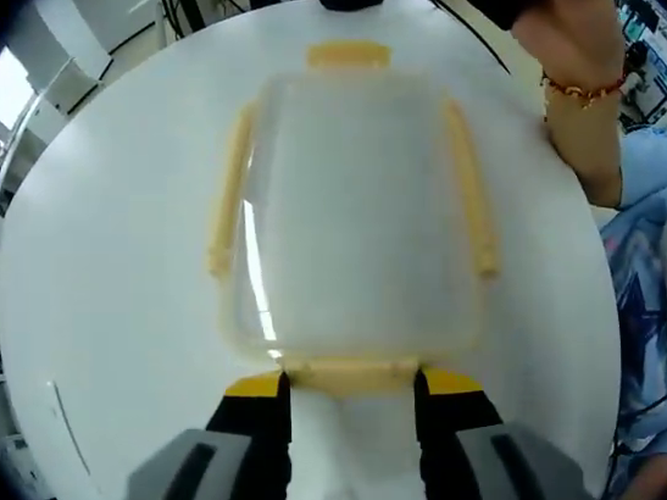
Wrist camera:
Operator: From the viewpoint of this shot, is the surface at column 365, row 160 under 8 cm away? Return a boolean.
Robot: false
